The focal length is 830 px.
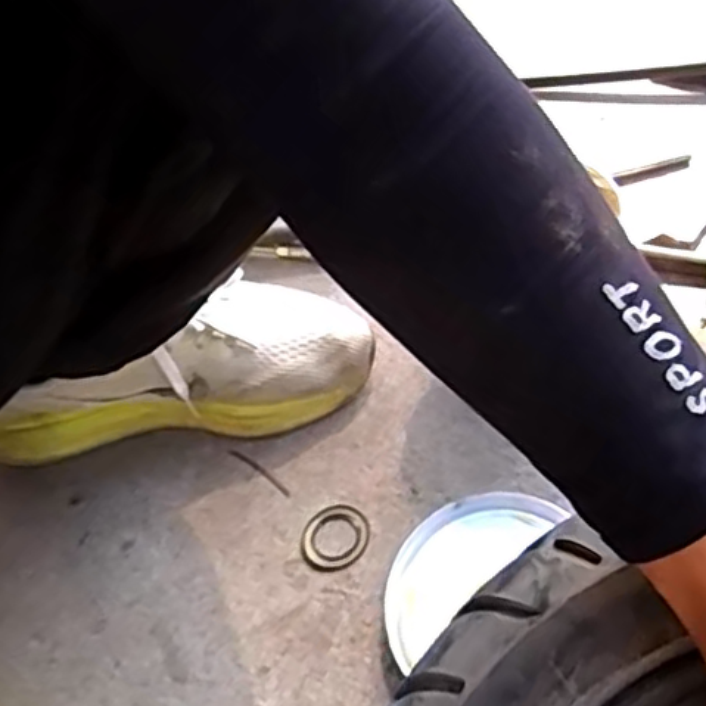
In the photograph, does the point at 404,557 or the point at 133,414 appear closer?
the point at 404,557

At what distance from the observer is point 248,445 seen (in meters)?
0.58

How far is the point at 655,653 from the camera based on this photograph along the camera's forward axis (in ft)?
0.91

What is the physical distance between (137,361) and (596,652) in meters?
0.34

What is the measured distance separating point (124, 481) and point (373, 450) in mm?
164

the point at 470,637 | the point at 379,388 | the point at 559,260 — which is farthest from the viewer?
the point at 379,388

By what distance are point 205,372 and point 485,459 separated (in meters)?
0.19

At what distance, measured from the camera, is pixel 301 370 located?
0.56 m

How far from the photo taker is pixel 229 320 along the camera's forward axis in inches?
22.02

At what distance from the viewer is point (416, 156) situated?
0.730 ft

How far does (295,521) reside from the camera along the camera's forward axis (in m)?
0.54

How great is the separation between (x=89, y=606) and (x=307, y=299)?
22.7 centimetres

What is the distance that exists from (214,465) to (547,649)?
33.4 cm

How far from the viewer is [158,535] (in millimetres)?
555

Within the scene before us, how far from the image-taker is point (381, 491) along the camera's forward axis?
53.8 centimetres

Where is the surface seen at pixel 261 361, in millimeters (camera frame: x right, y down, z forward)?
(-57, 4, 553)

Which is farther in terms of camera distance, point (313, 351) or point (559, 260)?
point (313, 351)

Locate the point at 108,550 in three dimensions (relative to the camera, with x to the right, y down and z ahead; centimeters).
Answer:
(-14.7, 11.8, 55.7)

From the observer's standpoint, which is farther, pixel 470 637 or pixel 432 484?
pixel 432 484

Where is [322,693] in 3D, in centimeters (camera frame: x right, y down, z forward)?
(-1.4, 17.9, 47.3)

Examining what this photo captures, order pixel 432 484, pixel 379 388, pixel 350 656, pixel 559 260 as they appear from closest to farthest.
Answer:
1. pixel 559 260
2. pixel 350 656
3. pixel 432 484
4. pixel 379 388

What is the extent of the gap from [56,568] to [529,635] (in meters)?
0.36

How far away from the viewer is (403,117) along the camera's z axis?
0.22 meters
